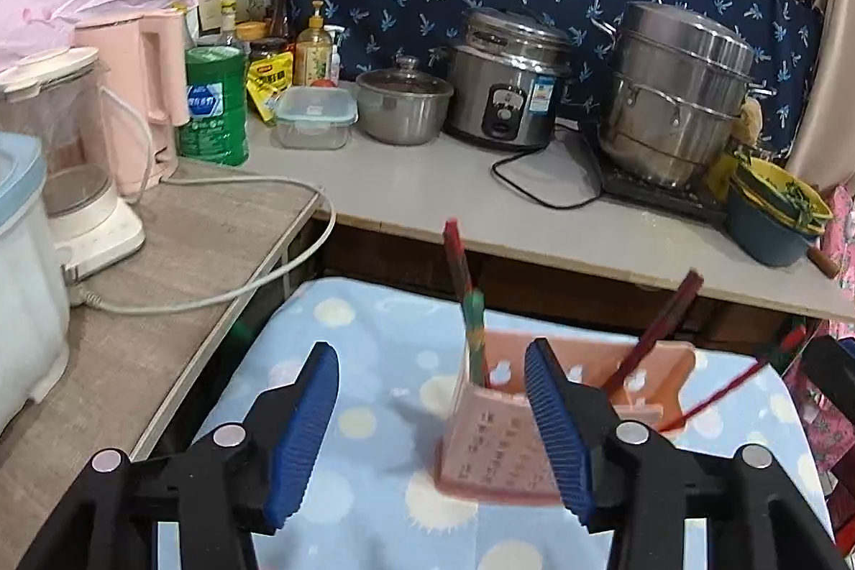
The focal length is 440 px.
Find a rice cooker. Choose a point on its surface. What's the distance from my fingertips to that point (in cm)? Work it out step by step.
Where the fingertips would meet: at (428, 347), depth ~ 13.1 cm
Rice cooker: at (509, 70), depth ~ 76.1 cm
Ahead = object depth - fingertip depth = 76.1 - 13.1 = 63.0 cm
Right of the fingertips ~ 14.6 cm
Down from the fingertips ~ -33.1 cm
Total distance = sqrt(ahead**2 + right**2 + down**2) = sqrt(63.0**2 + 14.6**2 + (-33.1)**2) = 72.6 cm
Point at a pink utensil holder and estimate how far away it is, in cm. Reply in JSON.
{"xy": [490, 456], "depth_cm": 28.8}
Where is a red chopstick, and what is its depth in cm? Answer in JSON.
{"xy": [797, 336], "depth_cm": 22.7}
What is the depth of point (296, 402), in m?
0.088
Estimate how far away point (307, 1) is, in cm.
101.1
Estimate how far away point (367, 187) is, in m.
0.670
